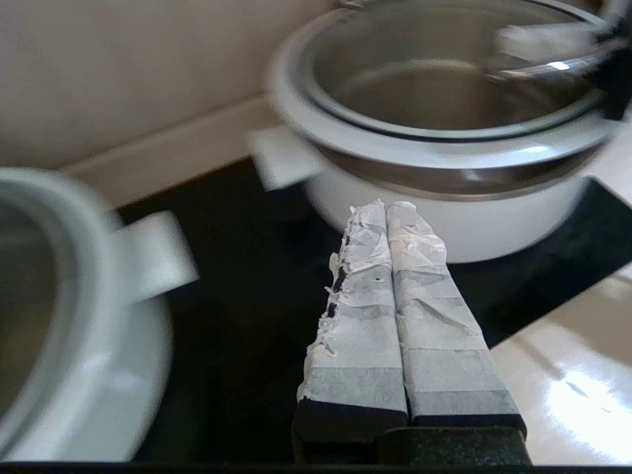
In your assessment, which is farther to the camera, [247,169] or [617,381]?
[247,169]

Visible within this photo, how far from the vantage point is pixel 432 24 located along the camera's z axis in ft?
1.54

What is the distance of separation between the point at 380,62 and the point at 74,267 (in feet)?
1.23

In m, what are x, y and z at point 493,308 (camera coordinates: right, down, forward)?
(0.167, 0.067, 0.390)

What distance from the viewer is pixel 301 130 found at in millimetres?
335

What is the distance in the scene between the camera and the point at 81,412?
0.904 ft

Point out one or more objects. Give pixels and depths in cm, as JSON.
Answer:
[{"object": "pot", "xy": [494, 223], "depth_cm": 35.4}]

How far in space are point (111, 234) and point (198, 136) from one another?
0.26 m

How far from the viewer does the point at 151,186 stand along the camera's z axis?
21.73 inches

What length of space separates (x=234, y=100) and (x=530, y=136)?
1.323ft

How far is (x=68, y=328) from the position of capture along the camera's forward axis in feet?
0.98

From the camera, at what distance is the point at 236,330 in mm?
415

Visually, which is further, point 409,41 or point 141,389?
point 409,41

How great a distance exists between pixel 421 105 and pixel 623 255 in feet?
0.89

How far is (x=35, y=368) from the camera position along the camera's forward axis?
0.28m

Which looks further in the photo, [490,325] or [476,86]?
[476,86]

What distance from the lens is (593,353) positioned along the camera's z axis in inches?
14.09

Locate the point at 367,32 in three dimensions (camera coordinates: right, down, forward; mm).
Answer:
(57, -224, 466)
